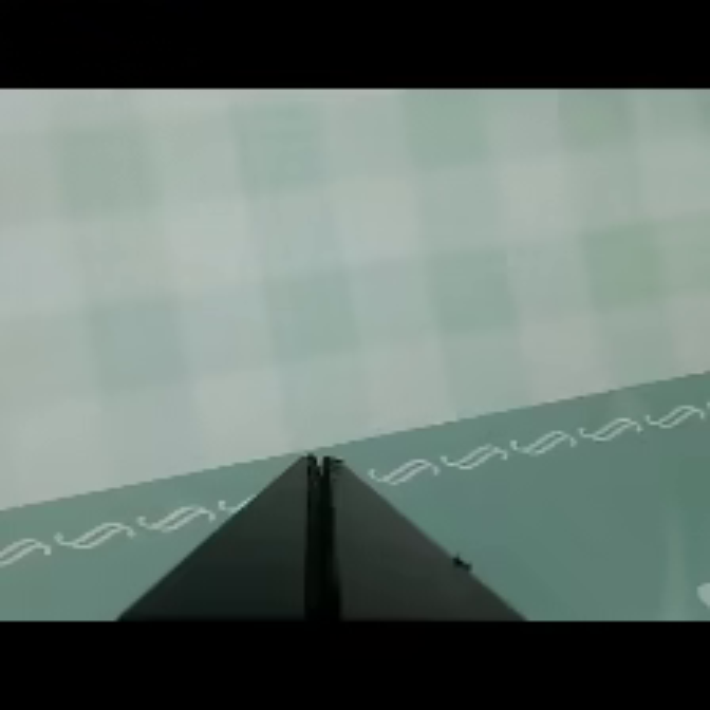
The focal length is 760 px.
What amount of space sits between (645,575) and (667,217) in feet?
0.581

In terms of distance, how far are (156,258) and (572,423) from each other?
0.688 feet

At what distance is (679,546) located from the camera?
0.375 m

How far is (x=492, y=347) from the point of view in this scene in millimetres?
362

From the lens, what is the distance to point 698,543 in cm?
37.7

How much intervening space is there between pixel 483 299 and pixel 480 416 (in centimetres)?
5.6

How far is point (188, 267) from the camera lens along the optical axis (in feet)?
1.110

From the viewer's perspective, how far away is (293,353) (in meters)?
0.346

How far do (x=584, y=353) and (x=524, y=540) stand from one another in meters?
0.095

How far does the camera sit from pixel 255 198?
0.343m

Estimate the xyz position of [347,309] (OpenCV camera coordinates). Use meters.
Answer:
(0.007, -0.027, 0.350)

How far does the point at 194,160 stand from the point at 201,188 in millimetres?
13

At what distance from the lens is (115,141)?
333 mm

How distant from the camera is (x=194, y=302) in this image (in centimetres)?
33.9

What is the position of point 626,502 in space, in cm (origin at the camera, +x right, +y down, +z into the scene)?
(14.4, 6.6, 37.1)

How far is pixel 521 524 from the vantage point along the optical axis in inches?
14.26

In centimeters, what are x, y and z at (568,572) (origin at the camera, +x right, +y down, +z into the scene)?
(11.4, 9.8, 36.6)

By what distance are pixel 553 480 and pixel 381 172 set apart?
0.167 metres
